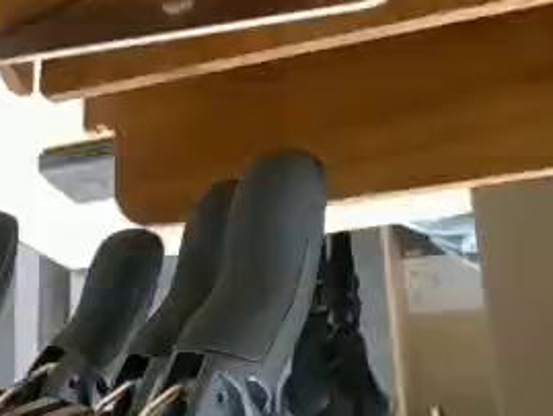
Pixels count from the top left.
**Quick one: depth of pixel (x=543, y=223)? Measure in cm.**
32.3 cm

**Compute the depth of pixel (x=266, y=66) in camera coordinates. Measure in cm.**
18.9 cm

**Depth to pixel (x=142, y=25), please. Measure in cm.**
11.6 cm

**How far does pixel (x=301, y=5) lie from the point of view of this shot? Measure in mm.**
111 mm

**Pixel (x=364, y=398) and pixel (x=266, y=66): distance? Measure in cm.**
196.4 cm

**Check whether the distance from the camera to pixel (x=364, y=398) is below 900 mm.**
no

